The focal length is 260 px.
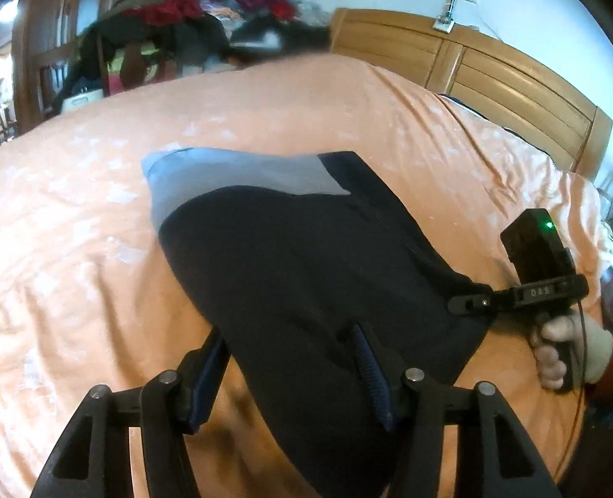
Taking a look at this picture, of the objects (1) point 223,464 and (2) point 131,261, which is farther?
(2) point 131,261

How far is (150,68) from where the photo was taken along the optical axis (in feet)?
3.35

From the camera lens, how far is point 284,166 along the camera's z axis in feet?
0.99

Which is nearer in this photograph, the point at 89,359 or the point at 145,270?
the point at 89,359

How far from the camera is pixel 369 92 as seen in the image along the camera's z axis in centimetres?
69.6

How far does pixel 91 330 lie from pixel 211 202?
14.6cm

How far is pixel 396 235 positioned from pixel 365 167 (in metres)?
0.11

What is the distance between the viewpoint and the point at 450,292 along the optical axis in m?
0.22

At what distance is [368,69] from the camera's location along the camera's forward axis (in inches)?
32.77

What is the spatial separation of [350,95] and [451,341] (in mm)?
738

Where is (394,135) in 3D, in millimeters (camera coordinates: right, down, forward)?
(203, -261, 527)

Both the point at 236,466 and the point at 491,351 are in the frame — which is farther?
the point at 491,351

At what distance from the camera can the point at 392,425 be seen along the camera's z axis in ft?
0.20

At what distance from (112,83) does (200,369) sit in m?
1.67

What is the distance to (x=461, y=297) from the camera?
213 millimetres

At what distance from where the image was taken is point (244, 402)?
0.445ft

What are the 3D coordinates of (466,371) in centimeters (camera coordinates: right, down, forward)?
(14.2, 10.5, 17.5)

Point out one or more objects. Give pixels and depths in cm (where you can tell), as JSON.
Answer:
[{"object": "orange bedspread", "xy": [58, 242]}, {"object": "grey band", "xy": [250, 174]}, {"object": "garment", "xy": [304, 275], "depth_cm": 18.1}]
